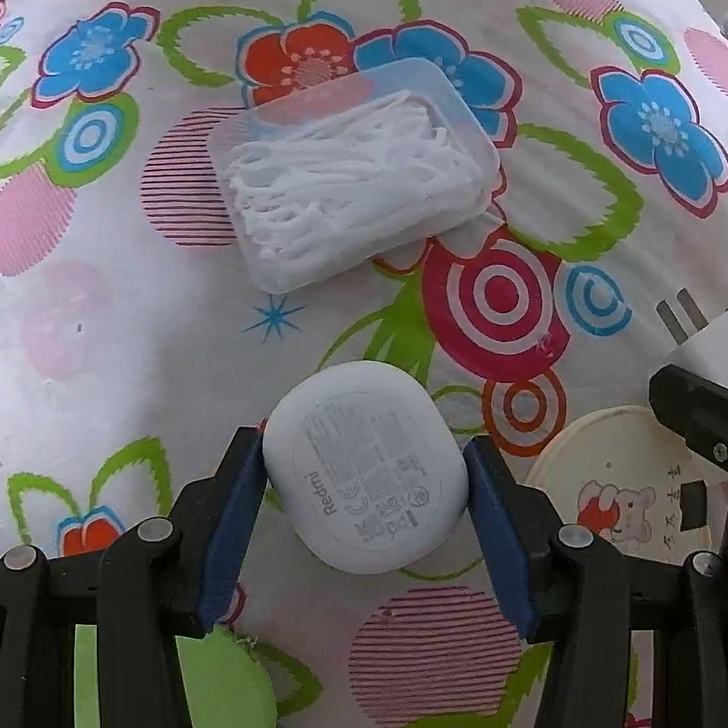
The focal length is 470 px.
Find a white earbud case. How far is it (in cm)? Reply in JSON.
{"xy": [366, 479], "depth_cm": 10.3}
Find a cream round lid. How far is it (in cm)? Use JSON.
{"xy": [611, 475], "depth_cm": 13.2}
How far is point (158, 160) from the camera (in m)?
0.169
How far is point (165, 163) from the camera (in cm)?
16.8
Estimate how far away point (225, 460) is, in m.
0.101
